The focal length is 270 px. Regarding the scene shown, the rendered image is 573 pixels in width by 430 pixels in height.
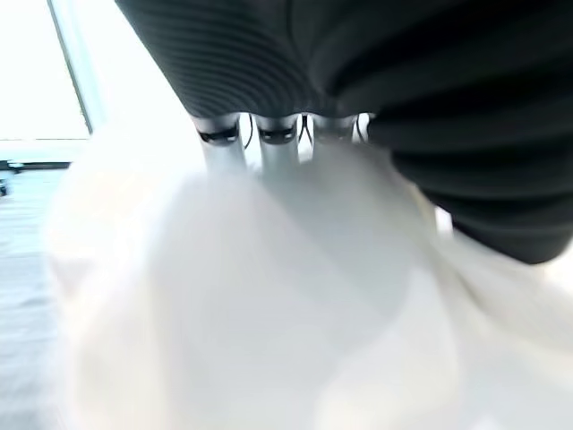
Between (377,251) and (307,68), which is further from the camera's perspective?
(377,251)

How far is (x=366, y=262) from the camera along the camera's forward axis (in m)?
0.124

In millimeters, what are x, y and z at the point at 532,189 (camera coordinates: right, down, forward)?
(56, -8, 64)

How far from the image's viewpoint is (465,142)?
0.202 ft

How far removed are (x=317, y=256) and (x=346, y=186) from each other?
38mm

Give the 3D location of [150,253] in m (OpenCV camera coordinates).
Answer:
(-0.074, 0.015, 0.140)

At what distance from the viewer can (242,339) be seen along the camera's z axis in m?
0.117

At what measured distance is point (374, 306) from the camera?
0.119 meters

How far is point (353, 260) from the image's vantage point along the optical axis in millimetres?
125

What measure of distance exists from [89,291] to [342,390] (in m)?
0.131

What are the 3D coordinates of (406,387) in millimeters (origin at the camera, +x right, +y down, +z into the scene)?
(46, 66, 110)

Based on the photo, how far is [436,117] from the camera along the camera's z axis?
6.1 cm

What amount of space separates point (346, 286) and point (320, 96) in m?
0.080

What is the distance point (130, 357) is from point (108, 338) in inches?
0.60

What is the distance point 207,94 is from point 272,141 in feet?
0.156

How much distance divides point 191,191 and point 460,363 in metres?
0.150

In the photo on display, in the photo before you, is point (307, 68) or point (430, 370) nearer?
point (307, 68)

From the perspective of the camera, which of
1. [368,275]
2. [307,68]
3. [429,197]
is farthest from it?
[368,275]

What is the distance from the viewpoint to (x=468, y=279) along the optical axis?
0.396ft

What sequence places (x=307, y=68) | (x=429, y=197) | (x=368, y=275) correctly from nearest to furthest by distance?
1. (x=307, y=68)
2. (x=429, y=197)
3. (x=368, y=275)

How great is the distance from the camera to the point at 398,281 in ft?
0.393

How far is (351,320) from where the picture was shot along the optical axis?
0.385ft
